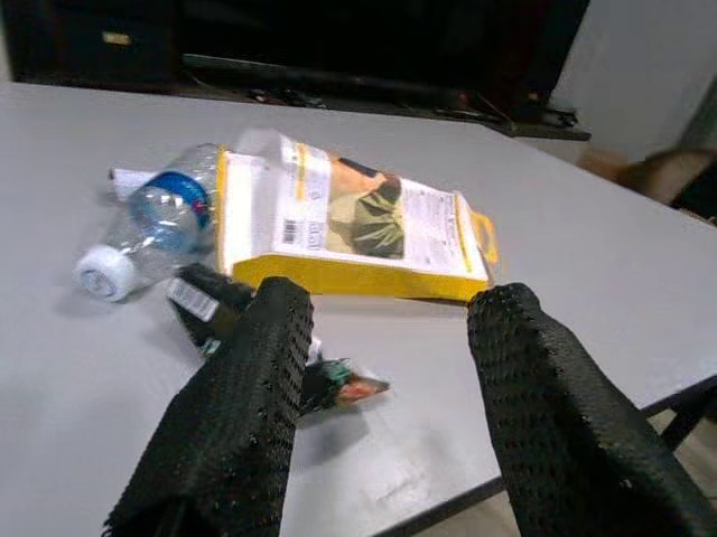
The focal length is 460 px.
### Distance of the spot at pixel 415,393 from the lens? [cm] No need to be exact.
24cm

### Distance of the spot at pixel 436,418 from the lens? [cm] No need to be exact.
23cm

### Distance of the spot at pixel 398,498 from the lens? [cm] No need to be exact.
19cm

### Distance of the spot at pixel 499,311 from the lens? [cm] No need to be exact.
9cm

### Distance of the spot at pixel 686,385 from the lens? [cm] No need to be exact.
29cm

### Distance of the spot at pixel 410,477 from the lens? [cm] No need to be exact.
19cm

